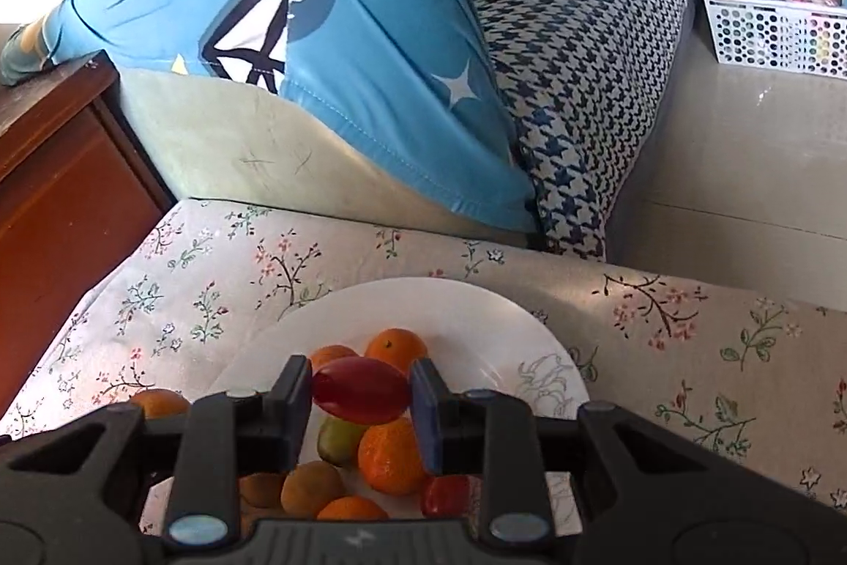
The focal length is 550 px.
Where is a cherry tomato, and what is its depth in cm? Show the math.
Pixel: (351, 388)
Edge pixels: (357, 423), (364, 358)
Apparent size = √((364 - 357)² + (423 - 358)²) = 65 px
True size ≈ 1.7 cm
Distance = focal length · true size / apparent size = 550 · 1.7 / 65 = 14.4 cm
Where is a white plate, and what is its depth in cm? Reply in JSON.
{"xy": [481, 338], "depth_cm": 25.0}
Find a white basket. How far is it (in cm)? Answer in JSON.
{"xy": [769, 34], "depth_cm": 74.5}
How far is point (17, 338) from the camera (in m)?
0.387
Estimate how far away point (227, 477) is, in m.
0.069
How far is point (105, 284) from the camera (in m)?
0.436
